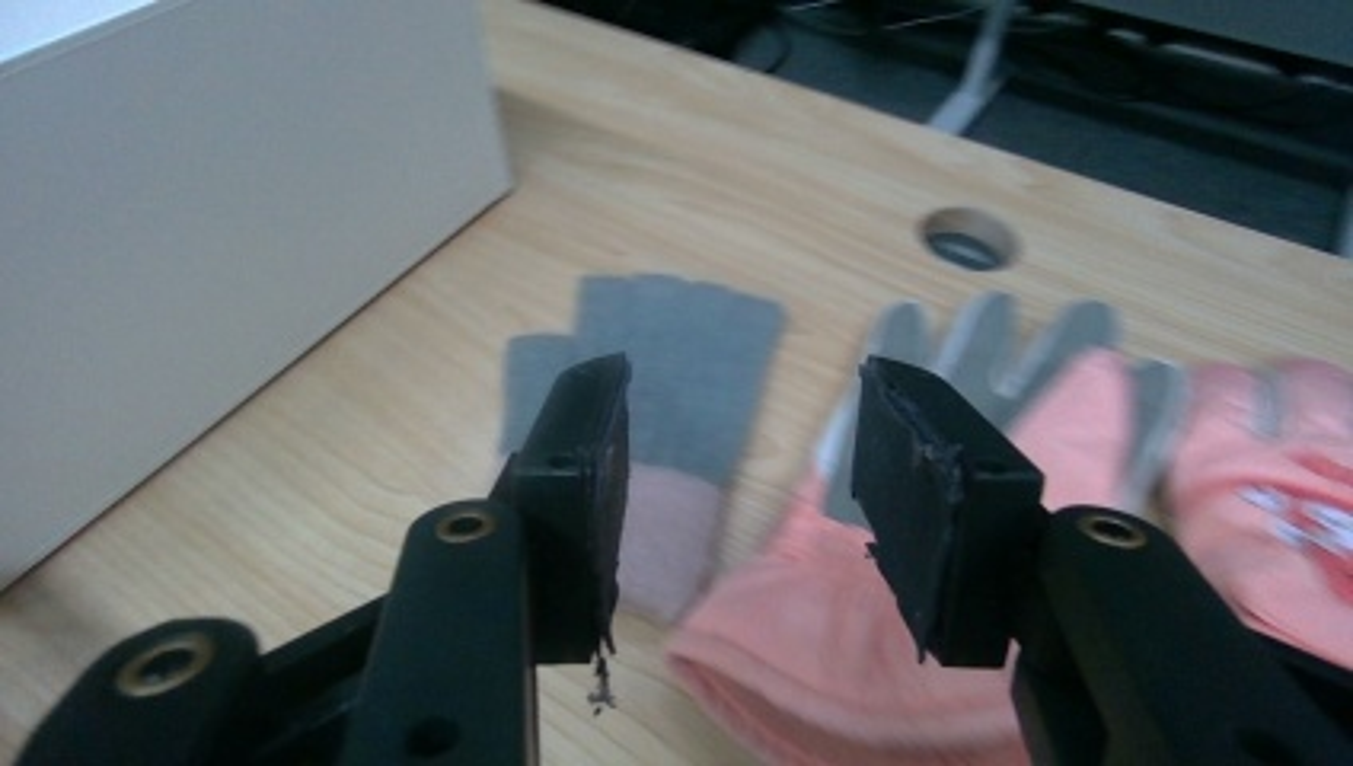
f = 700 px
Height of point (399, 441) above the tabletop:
0 mm
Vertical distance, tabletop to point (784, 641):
43 mm
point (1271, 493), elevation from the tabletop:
36 mm
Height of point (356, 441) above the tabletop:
0 mm
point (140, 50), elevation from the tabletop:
133 mm
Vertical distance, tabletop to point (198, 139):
103 mm
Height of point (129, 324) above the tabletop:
60 mm
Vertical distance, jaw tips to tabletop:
140 mm
